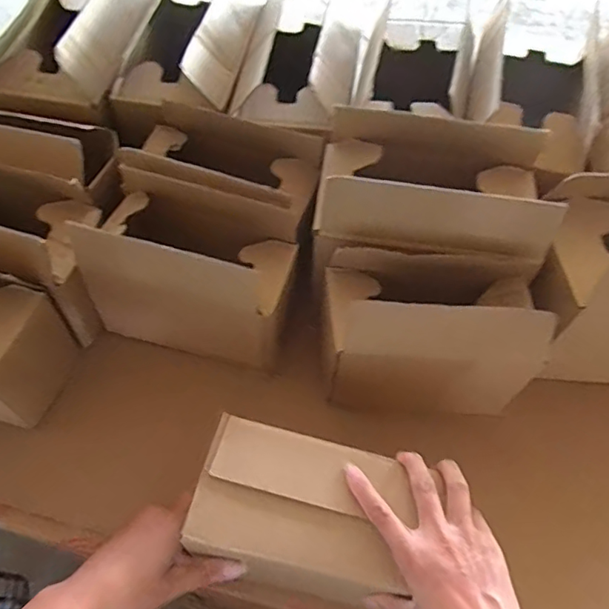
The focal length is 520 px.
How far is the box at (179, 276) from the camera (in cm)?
57.2
